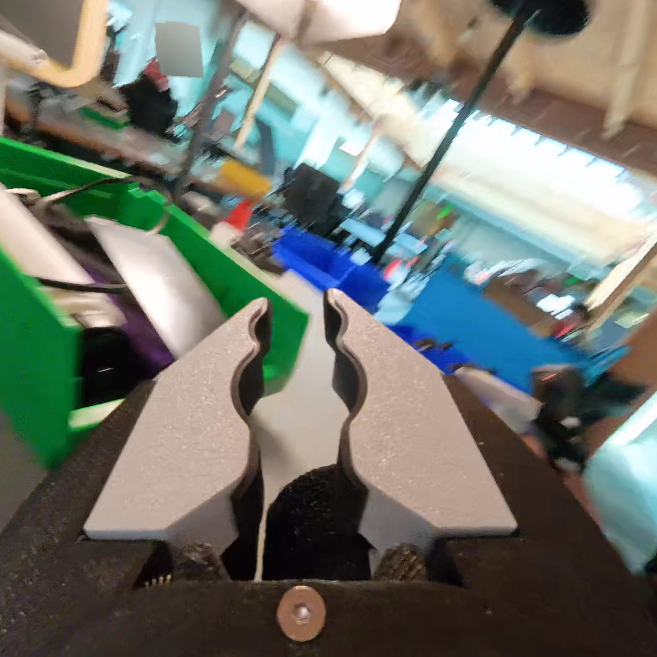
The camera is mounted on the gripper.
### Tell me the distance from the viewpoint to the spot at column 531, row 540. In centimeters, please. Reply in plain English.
From where the picture was taken, the spot at column 531, row 540 is about 6.3cm away.

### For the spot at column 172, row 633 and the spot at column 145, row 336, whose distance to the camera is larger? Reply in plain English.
Comparing how far the spot at column 172, row 633 and the spot at column 145, row 336 are from the camera, the farther is the spot at column 145, row 336.

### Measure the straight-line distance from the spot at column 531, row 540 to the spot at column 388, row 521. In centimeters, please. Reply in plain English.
The Euclidean distance from the spot at column 531, row 540 to the spot at column 388, row 521 measures 2.1cm.

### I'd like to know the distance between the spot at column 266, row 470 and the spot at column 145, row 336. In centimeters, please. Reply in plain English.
Going straight from the spot at column 266, row 470 to the spot at column 145, row 336 covers 13.6cm.

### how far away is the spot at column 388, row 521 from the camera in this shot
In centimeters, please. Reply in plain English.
The camera depth at the spot at column 388, row 521 is 6.7cm.

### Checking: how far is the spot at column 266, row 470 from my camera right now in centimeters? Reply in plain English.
From the viewpoint of this photo, the spot at column 266, row 470 is 30.5cm away.

